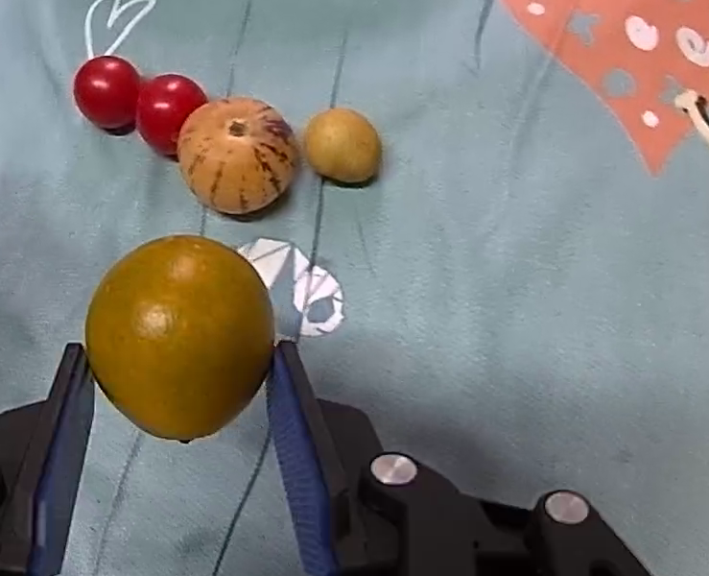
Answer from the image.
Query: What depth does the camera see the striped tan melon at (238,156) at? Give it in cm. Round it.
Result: 19 centimetres
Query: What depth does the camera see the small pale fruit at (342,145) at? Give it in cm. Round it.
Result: 20 centimetres
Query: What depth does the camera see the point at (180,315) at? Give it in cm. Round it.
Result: 10 centimetres
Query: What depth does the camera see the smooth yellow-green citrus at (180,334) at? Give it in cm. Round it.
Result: 10 centimetres
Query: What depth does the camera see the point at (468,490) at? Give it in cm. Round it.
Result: 17 centimetres
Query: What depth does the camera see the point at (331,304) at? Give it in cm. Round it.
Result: 20 centimetres
